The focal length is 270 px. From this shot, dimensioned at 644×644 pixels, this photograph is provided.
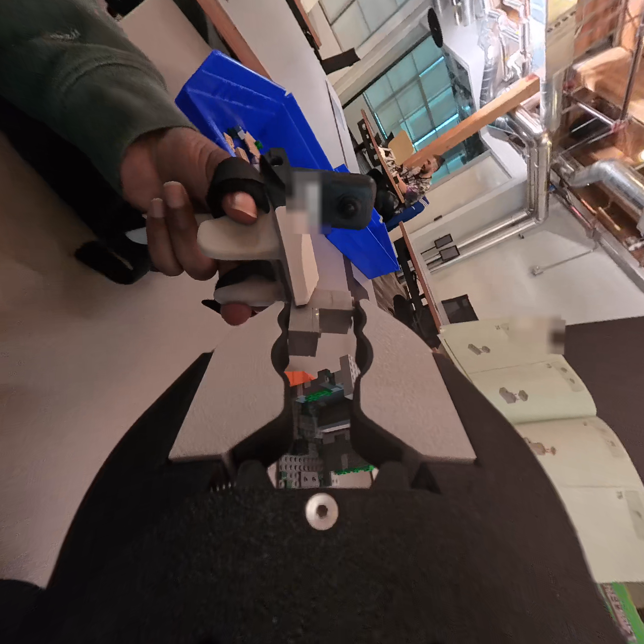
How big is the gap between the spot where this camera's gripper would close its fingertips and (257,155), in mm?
482

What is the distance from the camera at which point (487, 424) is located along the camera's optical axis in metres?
0.070

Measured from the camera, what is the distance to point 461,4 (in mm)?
4722

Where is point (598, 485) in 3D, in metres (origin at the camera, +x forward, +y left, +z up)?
(0.363, -0.372, -0.220)

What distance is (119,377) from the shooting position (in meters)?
0.202

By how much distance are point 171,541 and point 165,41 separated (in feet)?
2.113

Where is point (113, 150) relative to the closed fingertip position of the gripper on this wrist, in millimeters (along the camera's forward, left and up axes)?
(28, 133, 101)

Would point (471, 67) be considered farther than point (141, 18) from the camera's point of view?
Yes

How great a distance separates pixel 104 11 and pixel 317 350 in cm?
40.4

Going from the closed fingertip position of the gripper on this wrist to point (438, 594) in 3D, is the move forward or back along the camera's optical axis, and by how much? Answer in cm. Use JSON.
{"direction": "back", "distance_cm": 10.4}

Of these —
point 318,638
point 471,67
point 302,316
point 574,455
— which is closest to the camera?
point 318,638

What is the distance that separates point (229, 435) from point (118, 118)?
0.216 meters

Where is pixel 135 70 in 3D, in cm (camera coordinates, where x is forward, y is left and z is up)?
(18.3, 12.7, 17.0)

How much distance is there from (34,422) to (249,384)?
17.1 centimetres

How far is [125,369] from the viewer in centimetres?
20.7

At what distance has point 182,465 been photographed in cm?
6.1

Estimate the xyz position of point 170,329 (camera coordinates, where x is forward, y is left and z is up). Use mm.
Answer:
(251, 140, -7)

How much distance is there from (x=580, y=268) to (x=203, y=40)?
528.4cm

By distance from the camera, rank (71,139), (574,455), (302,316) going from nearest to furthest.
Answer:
1. (302,316)
2. (71,139)
3. (574,455)

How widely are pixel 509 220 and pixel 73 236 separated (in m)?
6.004

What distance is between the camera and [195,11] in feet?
1.895

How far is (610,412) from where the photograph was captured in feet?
1.362

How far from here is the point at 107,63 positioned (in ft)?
0.569

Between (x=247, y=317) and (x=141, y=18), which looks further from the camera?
(x=141, y=18)

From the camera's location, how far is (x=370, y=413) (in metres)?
0.072

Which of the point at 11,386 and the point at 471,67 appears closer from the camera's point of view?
the point at 11,386

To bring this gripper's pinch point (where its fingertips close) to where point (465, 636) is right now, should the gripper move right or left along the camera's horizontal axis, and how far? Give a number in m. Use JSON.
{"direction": "right", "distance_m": 0.020}
